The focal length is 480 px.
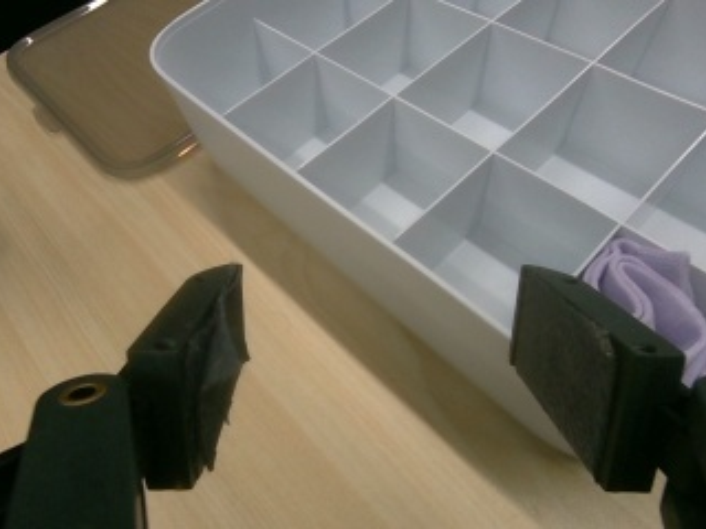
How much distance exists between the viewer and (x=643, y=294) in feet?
0.552

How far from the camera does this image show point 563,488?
0.641 ft

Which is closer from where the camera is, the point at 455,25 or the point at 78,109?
the point at 455,25

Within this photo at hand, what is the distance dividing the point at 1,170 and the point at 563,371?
39.2cm

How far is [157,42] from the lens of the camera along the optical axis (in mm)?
258

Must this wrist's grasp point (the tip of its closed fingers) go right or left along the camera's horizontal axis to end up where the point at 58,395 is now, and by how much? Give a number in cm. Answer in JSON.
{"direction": "left", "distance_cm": 4.4}

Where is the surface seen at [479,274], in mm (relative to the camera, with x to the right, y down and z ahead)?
(65, 5, 248)

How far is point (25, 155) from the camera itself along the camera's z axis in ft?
1.114

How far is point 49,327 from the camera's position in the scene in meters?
0.261

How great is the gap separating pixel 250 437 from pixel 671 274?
0.184 meters

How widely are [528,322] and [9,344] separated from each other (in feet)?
0.912

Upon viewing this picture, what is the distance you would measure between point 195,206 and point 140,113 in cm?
10.9

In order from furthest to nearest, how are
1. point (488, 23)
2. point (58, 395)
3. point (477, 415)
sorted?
point (488, 23), point (477, 415), point (58, 395)

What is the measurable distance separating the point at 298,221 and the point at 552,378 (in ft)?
0.568

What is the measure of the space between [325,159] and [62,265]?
176 mm

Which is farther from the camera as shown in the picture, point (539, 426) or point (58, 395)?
point (539, 426)

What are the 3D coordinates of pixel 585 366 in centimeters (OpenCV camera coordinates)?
(3.7, 1.6, 7.8)

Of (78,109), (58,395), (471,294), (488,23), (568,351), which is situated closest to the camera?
(58,395)

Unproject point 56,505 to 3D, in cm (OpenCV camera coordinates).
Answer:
(-3.0, 2.4, 4.6)

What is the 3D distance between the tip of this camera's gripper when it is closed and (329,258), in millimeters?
141

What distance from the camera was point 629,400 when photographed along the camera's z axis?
0.069 m

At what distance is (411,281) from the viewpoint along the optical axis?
0.176 meters

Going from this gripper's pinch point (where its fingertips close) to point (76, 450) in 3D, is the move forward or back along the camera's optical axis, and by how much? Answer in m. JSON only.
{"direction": "back", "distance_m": 0.059}

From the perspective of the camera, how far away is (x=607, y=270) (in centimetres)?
18.1

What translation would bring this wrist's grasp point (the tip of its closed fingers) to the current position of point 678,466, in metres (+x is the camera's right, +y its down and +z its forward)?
(0.041, 0.021, -0.045)

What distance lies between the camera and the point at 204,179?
1.009ft

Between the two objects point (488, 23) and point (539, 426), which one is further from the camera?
point (488, 23)
